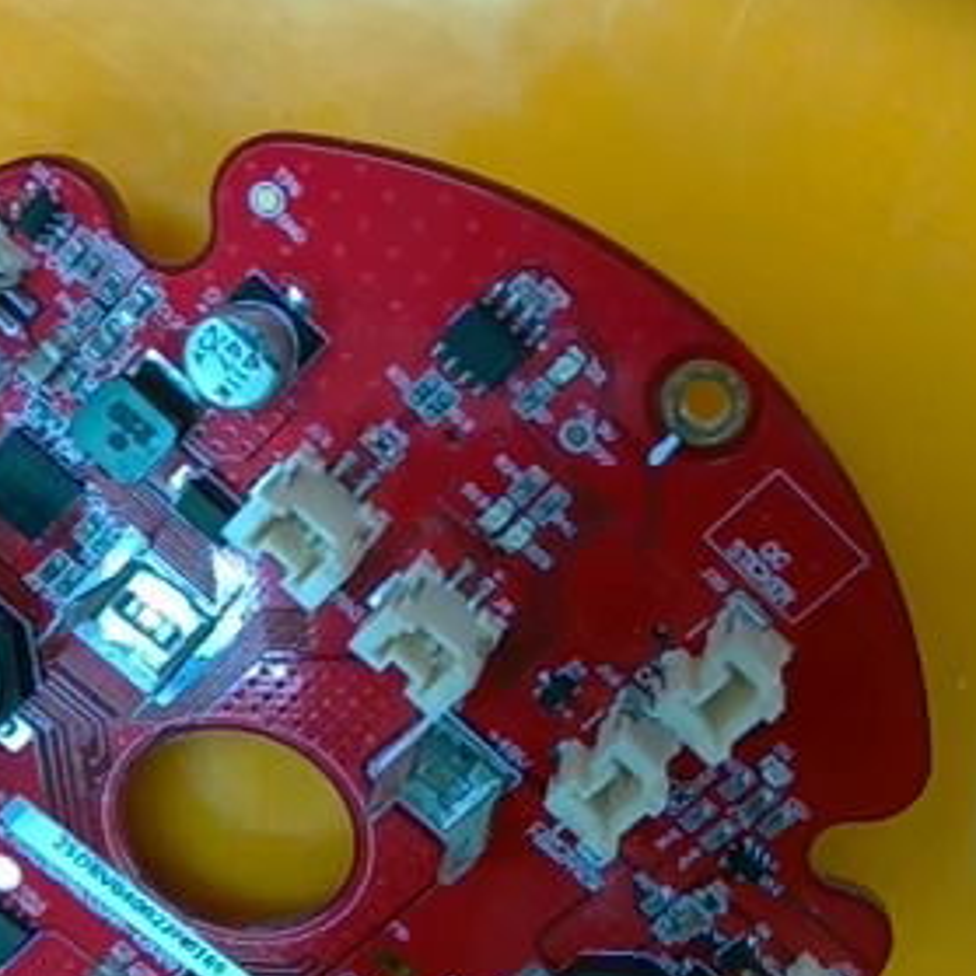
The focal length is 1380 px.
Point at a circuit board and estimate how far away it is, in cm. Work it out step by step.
Position in the image: (564, 613)
Opposite edges: (22, 689), (921, 689)
Size in the image = 921 − 22 = 899 px
Physical size ≈ 7.1 cm
Depth = focal length × physical size ÷ size in the image = 1380 × 7.1 ÷ 899 = 10.9 cm
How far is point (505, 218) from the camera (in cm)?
10.1
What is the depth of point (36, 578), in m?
0.104
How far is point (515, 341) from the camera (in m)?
0.103
